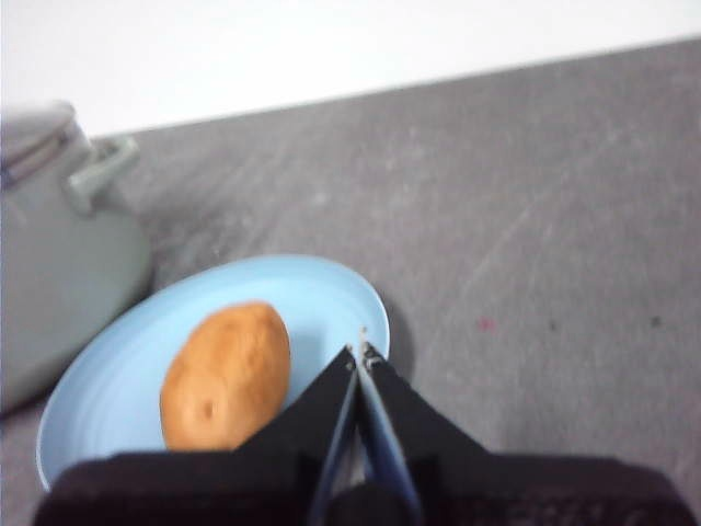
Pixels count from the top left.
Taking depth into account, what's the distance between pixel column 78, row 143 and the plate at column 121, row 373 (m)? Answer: approximately 0.155 m
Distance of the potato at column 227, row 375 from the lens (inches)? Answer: approximately 9.3 in
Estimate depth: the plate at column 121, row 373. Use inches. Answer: approximately 12.5 in
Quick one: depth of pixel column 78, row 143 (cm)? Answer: approximately 33.1 cm
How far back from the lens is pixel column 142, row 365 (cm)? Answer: approximately 32.3 cm
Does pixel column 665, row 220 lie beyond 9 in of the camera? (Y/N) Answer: Y
